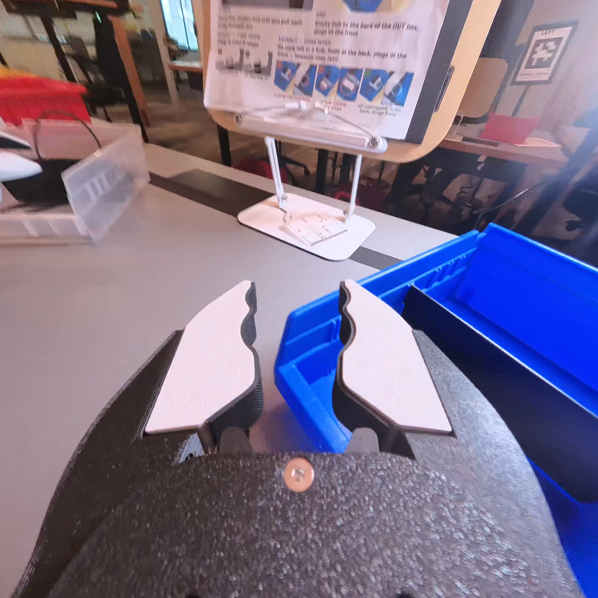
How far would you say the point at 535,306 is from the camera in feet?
0.904

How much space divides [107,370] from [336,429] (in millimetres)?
223

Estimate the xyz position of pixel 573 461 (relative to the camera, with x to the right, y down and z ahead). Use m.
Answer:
(0.194, 0.115, 0.177)

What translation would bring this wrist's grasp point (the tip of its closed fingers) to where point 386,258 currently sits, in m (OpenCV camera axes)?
(0.141, -0.057, 0.262)

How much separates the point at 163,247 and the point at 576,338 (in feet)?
1.720

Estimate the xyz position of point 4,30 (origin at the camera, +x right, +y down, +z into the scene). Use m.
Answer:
(-4.228, -3.848, 3.598)

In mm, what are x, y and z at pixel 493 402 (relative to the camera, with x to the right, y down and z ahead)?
(166, 88, 214)

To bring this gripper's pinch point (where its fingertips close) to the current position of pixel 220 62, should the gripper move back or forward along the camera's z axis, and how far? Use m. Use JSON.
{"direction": "forward", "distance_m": 0.193}

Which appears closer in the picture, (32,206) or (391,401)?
(391,401)

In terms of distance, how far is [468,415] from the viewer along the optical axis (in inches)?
2.54

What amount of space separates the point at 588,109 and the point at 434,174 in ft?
2.895

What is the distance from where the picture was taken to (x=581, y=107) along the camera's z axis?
157.7 centimetres

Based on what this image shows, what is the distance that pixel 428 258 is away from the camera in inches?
9.42

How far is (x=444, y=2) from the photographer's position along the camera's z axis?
247mm

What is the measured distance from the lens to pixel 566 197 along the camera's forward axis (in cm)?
147.5

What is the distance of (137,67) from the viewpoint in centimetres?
449.6

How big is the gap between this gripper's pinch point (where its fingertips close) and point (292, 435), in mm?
140

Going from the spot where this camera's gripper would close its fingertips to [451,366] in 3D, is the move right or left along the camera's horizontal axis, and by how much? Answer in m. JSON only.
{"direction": "right", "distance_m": 0.048}

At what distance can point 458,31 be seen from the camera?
0.251 m

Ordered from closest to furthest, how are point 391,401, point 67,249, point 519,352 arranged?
point 391,401 < point 519,352 < point 67,249

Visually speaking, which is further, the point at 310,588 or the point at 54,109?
the point at 54,109

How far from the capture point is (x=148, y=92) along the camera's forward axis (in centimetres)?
485.0

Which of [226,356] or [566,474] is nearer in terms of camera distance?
[226,356]

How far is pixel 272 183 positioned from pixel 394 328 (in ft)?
1.940

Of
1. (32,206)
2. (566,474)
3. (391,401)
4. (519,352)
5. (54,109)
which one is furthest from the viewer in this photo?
(54,109)

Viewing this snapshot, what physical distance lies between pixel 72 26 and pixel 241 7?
623.9cm

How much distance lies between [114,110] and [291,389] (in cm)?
517.6
